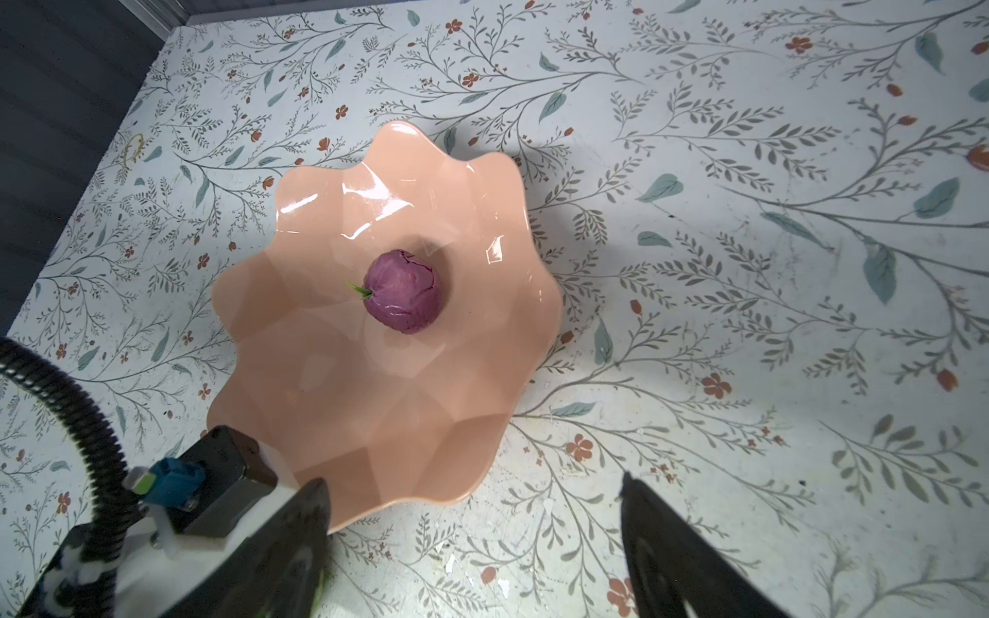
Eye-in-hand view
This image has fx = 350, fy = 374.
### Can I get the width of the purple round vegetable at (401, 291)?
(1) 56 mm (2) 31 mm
(1)

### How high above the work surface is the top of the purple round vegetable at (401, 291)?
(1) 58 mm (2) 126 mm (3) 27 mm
(1)

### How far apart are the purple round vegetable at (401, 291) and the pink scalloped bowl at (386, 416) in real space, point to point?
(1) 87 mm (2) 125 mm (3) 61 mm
(1)

